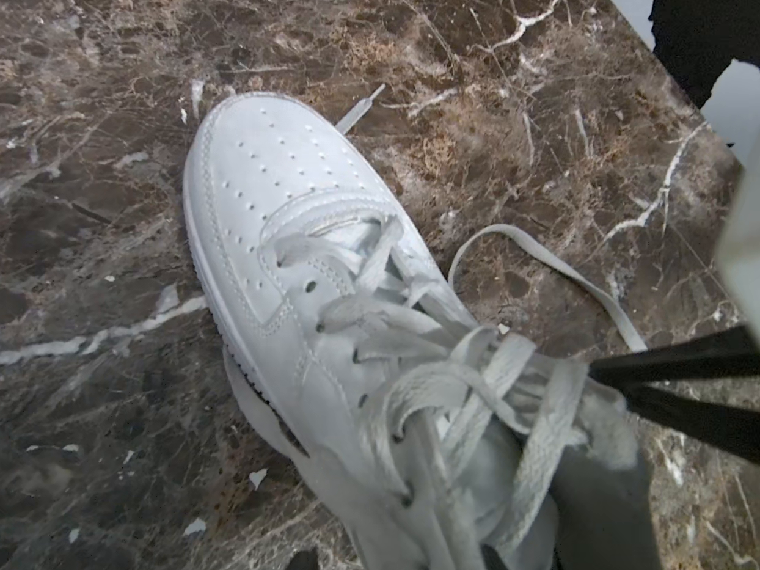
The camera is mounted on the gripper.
**Question:** Along the approach direction, how far must the gripper still advance to reach the shoe at (280, 186)?
(A) 11.3 cm (B) 16.0 cm
**Answer:** A

**Question:** For the gripper to line up with the shoe at (280, 186), what vertical move in the gripper's own frame is needed?
(A) 6.2 cm down (B) 6.2 cm up
**Answer:** B

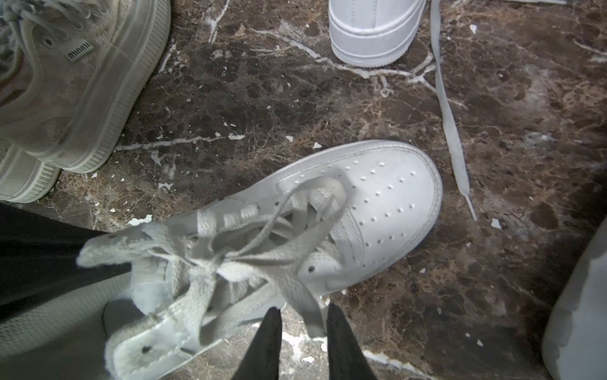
**Question:** Along the approach direction, how far must the gripper still advance to reach the white perforated leather sneaker at (384, 211)?
(A) 6.4 cm (B) 3.4 cm
**Answer:** A

**Question:** For the gripper to line up with the white perforated leather sneaker at (384, 211), what vertical move in the gripper's own frame is needed?
**Answer:** 1.4 cm up

